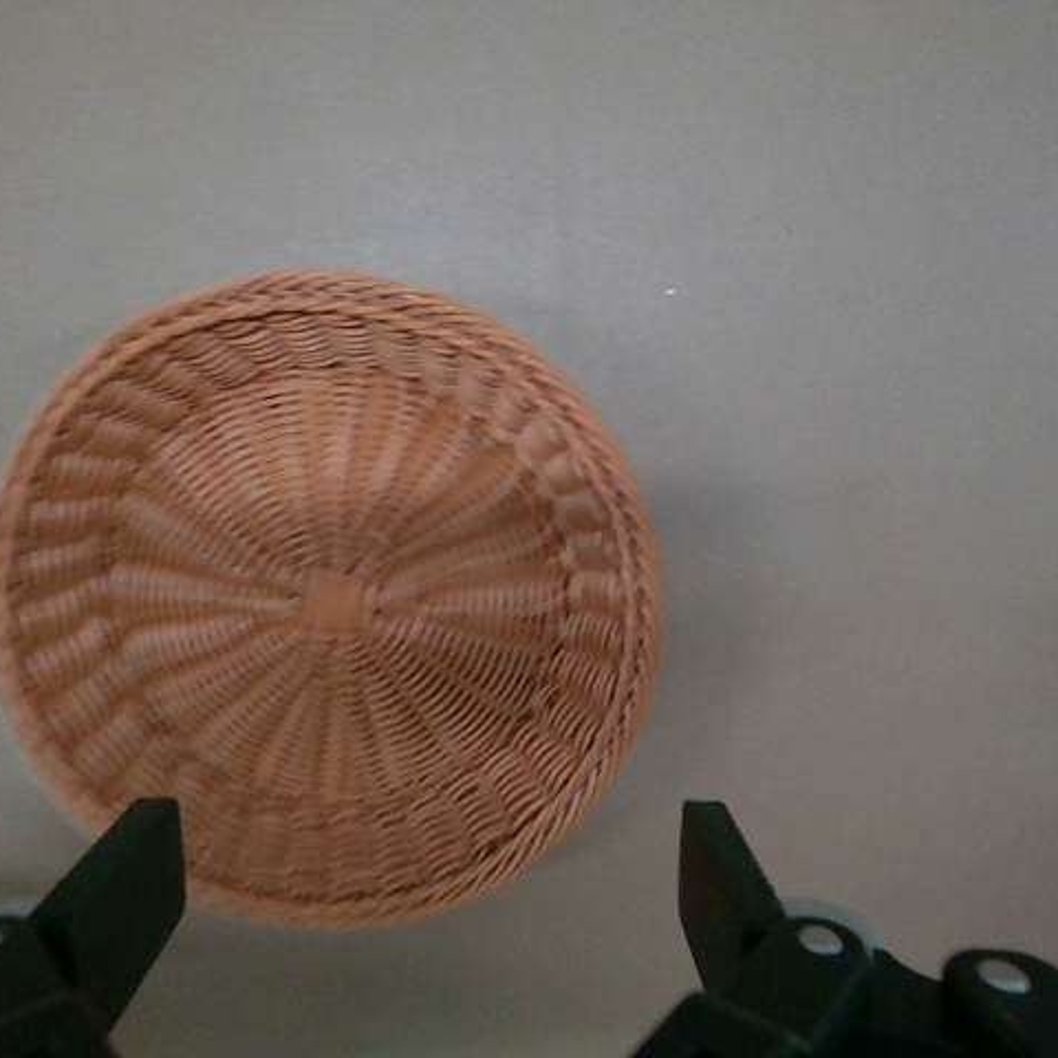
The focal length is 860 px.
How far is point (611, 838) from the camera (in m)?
0.455
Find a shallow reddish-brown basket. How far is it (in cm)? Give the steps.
Position in the image: (322, 563)
Opposite edges: (37, 411), (609, 777)
Size in the image = √((609 - 37)² + (777 - 411)²) = 679 px
Physical size ≈ 28.8 cm
Depth = focal length × physical size / size in the image = 860 × 28.8 / 679 = 36.5 cm
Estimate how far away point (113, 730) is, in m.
0.403
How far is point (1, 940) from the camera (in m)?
0.106
